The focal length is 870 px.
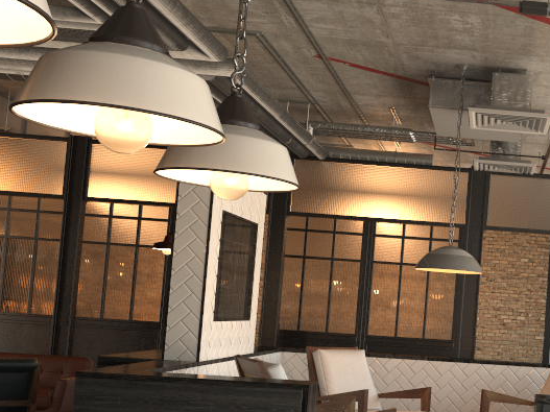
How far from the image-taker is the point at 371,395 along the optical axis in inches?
283

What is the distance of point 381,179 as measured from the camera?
8951mm

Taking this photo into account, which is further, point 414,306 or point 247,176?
point 414,306

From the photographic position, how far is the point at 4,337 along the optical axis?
35.3ft

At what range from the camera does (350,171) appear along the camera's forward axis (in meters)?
9.03

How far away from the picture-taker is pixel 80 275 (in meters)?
10.6

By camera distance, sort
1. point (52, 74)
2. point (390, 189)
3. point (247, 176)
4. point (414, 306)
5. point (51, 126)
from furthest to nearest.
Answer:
point (414, 306), point (390, 189), point (247, 176), point (51, 126), point (52, 74)

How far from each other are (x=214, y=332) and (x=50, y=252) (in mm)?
4875

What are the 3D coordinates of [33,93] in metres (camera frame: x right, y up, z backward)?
(-0.38, 0.18, -1.68)

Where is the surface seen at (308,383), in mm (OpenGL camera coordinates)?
(170, -939, -4733)

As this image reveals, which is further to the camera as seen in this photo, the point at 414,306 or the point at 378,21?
the point at 414,306

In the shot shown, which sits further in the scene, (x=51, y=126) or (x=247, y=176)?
(x=247, y=176)

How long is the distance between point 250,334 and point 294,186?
4.81m

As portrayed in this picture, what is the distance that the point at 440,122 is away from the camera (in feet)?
24.3

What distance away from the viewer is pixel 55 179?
31.8ft

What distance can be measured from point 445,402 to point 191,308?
9.42ft

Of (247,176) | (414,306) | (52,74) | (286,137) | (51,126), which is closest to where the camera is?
(52,74)

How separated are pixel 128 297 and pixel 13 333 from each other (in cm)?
127

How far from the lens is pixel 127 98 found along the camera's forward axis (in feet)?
5.39

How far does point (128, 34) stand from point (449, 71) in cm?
524

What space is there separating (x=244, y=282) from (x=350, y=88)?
1.93m

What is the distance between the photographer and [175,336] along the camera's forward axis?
6062 millimetres

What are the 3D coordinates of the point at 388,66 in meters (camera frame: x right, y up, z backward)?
(0.85, 1.08, -6.82)
